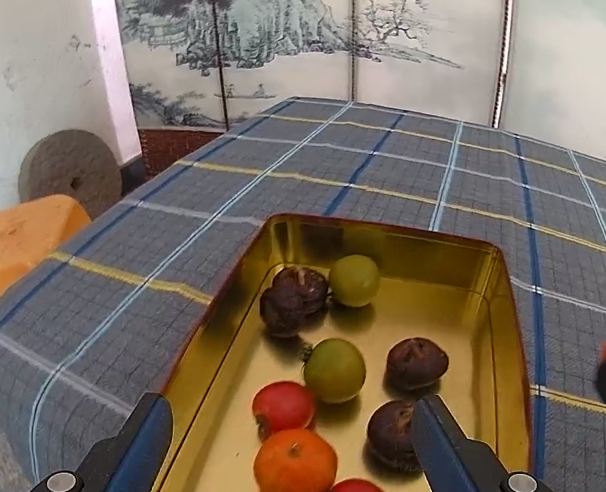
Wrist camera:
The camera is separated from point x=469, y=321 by 11 inches.
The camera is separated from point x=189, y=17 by 50 inches.
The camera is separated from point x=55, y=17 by 47 inches.
